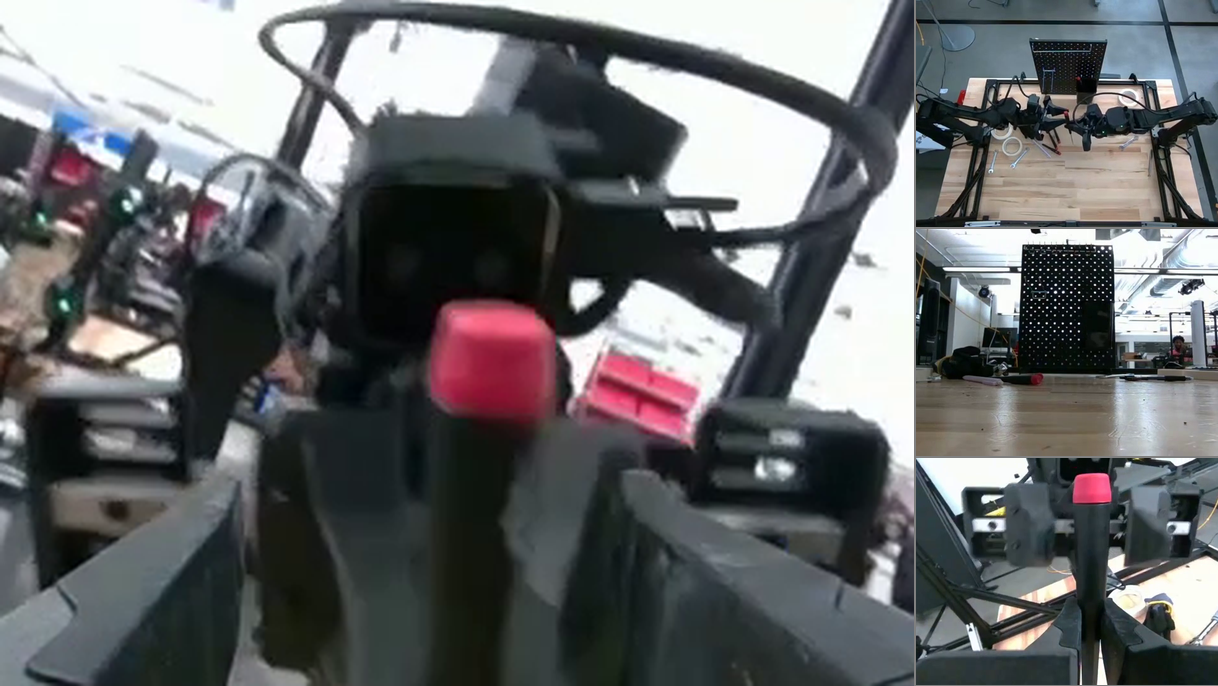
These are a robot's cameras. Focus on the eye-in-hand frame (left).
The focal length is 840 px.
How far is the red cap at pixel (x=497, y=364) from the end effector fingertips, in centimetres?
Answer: About 2.4 centimeters
